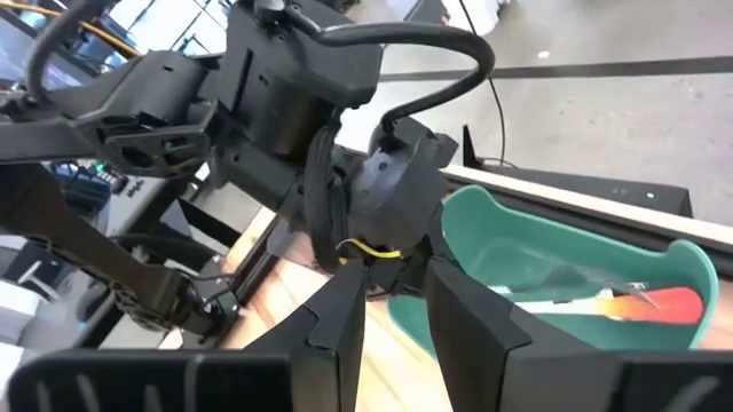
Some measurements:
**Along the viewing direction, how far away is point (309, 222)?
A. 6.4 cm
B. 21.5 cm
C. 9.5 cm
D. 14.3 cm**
B

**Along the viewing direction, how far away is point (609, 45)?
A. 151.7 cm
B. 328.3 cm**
A

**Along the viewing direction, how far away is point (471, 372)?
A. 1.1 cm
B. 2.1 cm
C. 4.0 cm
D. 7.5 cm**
D

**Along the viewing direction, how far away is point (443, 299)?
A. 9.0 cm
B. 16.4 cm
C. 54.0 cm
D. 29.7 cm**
A

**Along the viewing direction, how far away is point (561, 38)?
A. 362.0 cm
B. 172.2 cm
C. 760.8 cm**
B

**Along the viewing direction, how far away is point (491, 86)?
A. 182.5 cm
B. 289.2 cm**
A

